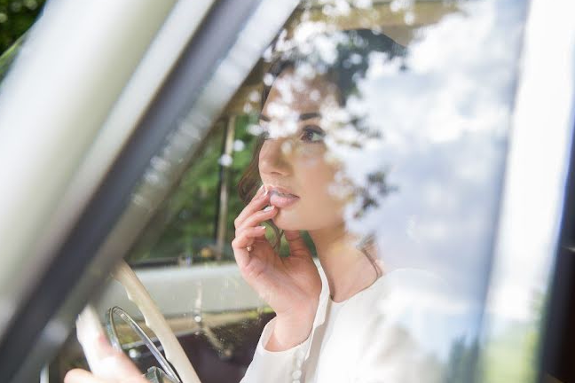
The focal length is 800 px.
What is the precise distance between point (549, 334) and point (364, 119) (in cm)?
34

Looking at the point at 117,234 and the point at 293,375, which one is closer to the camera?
the point at 117,234

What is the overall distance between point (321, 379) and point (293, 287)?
13 cm

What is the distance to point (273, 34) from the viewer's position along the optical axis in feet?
3.11

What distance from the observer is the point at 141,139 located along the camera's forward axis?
84 centimetres

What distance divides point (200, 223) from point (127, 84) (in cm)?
24

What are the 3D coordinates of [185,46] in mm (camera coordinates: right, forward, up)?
(-106, 839, 152)

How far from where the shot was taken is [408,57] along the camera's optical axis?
101cm

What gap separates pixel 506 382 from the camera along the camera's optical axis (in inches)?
36.7

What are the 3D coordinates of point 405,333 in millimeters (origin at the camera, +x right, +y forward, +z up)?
(147, 999, -177)

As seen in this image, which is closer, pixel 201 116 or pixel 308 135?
pixel 201 116

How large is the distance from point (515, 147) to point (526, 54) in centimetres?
11

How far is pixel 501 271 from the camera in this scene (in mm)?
928

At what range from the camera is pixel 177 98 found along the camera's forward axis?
849 mm

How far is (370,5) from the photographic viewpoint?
108 cm

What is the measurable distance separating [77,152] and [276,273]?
0.36 meters

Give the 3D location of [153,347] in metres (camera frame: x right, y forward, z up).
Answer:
(-0.18, 1.07, -0.21)

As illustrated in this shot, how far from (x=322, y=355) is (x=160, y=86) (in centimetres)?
46

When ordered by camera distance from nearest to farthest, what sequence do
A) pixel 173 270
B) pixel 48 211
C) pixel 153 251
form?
1. pixel 48 211
2. pixel 153 251
3. pixel 173 270

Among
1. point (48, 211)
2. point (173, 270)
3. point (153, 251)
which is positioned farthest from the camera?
point (173, 270)

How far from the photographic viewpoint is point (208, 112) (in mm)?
885

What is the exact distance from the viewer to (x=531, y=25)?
920 mm

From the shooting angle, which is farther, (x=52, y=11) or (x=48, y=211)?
(x=52, y=11)
